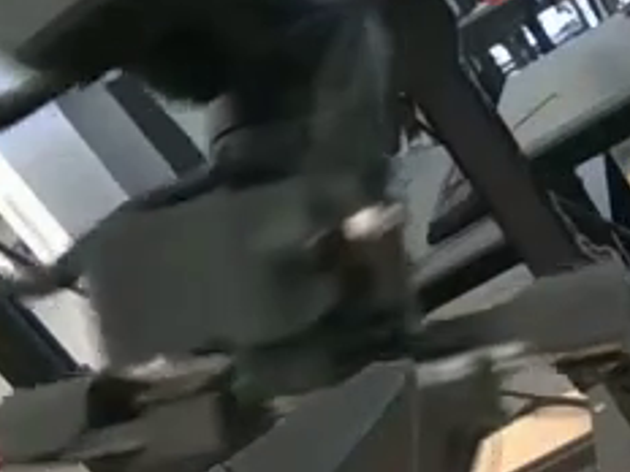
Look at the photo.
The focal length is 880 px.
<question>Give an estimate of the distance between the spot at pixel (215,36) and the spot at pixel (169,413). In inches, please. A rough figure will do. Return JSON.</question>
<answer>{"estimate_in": 4}</answer>
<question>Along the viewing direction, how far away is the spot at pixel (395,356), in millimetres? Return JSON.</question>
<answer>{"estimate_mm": 240}</answer>
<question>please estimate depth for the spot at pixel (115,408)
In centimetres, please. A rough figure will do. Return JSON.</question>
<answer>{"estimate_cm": 26}</answer>
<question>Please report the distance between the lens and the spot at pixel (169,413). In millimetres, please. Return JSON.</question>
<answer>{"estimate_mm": 253}</answer>
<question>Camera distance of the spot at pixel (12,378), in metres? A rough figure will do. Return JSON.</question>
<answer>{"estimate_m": 0.70}</answer>
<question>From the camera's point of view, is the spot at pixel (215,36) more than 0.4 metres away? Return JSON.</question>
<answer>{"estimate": false}</answer>
